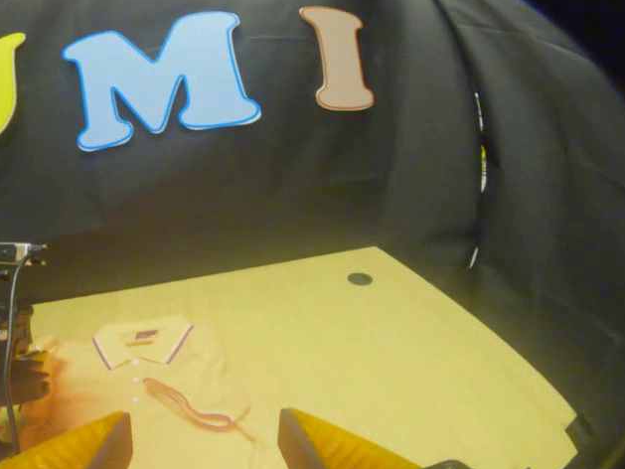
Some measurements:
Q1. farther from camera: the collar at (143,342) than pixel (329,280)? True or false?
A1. False

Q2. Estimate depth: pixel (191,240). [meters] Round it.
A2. 0.62 meters from the camera.

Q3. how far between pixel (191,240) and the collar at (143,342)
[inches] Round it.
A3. Around 10 inches, point to point.

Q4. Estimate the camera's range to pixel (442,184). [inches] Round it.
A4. I'd estimate 31 inches.

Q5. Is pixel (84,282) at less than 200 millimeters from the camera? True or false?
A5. False

